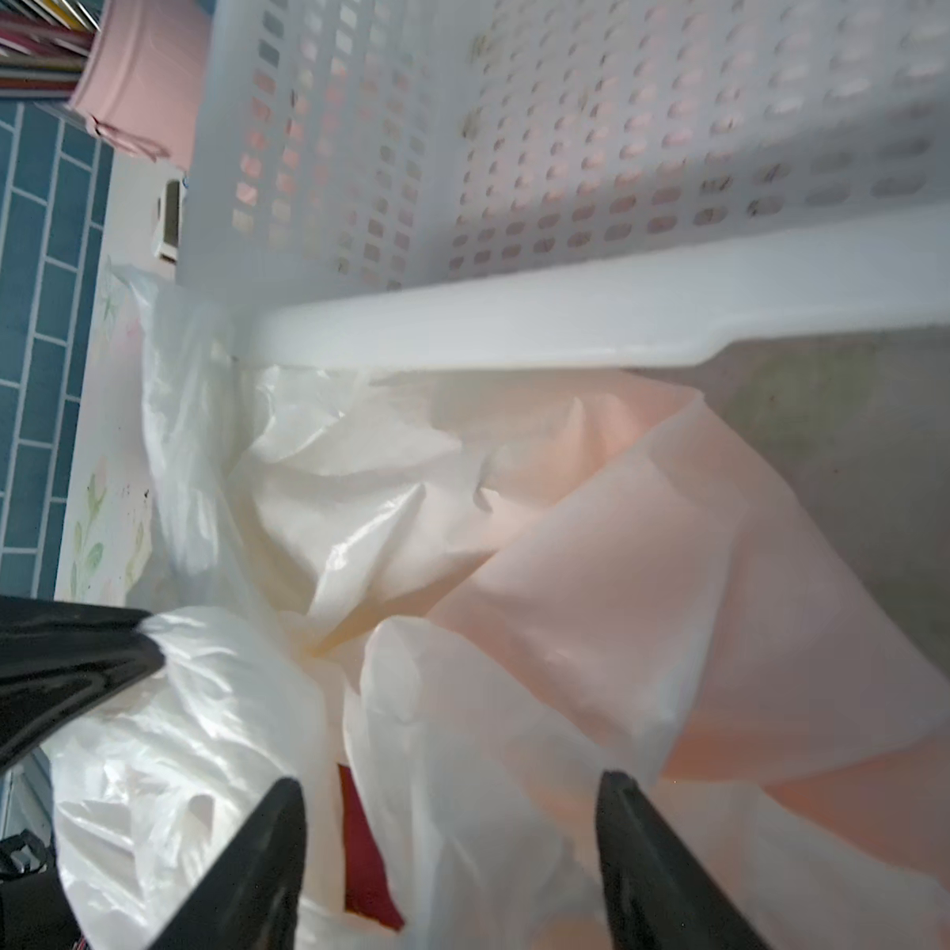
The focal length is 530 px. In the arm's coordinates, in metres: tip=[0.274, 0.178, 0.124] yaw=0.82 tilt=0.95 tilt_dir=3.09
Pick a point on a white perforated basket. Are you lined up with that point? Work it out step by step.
White perforated basket: pixel (811, 166)
Where the gripper would land if lowered straight down: (436, 802)
Offset right in the image ≈ 0.060 m
Offset up in the image ≈ 0.152 m
Image right, in the arm's axes = (cos(yaw), sin(yaw)) = (cos(0.82), sin(0.82)) = (0.682, 0.731)
Image up, in the arm's axes = (-sin(yaw), cos(yaw)) = (-0.731, 0.682)
Move = offset right × image right + offset up × image up = 0.060 × (0.682, 0.731) + 0.152 × (-0.731, 0.682) = (-0.070, 0.148) m
Goal = tip + move = (0.274, 0.178) + (-0.070, 0.148) = (0.204, 0.326) m
Distance to move = √((-0.070)² + 0.148²) = 0.164 m
Lined up (within 0.02 m)? 0.164 ≥ 0.02, so no
